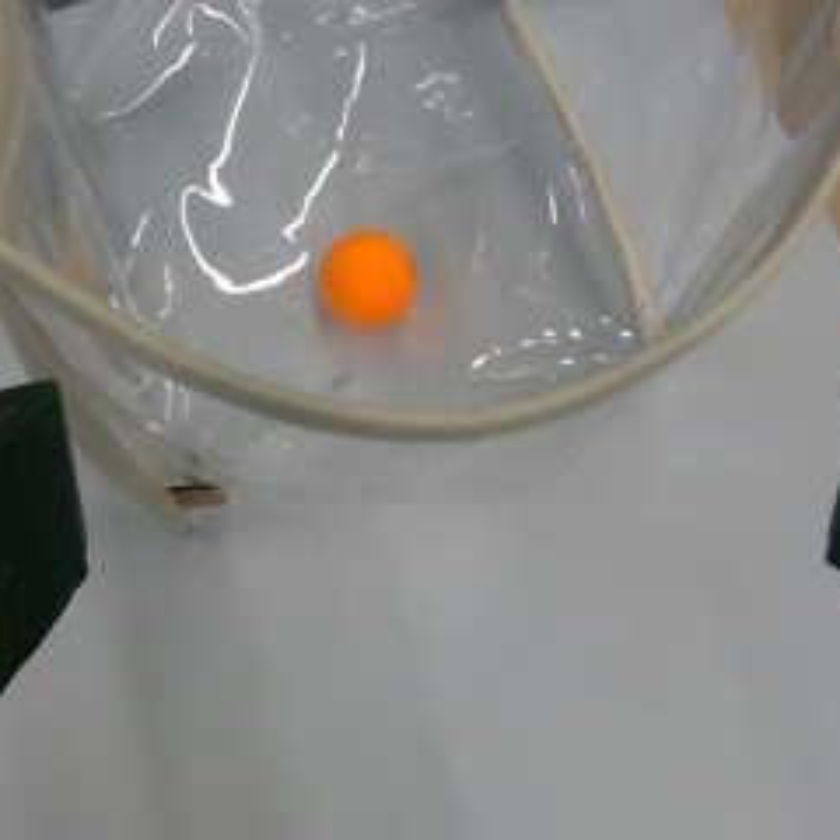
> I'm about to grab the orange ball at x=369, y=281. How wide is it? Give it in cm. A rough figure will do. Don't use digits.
Four centimetres
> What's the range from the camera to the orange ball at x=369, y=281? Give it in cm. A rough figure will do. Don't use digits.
Thirty-two centimetres
